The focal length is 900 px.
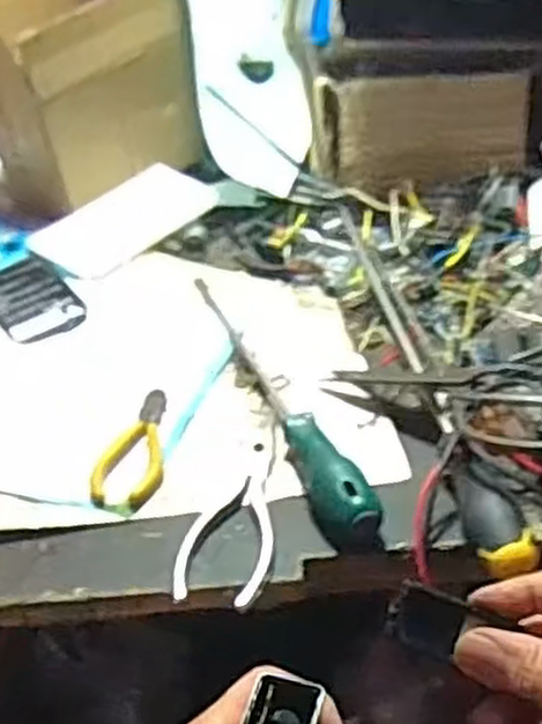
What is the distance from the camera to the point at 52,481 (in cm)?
49.8

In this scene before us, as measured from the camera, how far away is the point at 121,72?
2.367 feet

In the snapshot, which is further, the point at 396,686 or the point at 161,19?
the point at 161,19

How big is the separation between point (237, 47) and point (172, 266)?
34.8 cm

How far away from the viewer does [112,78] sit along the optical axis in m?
0.71

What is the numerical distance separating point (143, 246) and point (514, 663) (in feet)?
1.56

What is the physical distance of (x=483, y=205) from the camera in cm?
65.7

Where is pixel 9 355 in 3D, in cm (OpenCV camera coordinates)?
(-17.0, -0.1, 60.3)

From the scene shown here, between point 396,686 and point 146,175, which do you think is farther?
point 146,175

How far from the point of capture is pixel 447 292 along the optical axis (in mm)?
631

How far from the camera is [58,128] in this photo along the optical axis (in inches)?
27.32

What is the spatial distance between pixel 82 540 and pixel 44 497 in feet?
0.13

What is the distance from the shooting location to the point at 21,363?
0.59 metres

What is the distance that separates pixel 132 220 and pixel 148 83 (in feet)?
0.34

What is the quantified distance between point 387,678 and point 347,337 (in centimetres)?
22.3

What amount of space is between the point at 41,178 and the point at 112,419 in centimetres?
26.3

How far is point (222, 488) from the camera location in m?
0.48

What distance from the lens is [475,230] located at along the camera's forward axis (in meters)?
0.65

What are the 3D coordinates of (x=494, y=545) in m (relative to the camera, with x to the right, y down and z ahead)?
(0.106, 0.087, 0.415)

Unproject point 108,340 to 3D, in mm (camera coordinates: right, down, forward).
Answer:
(-107, -11, 608)
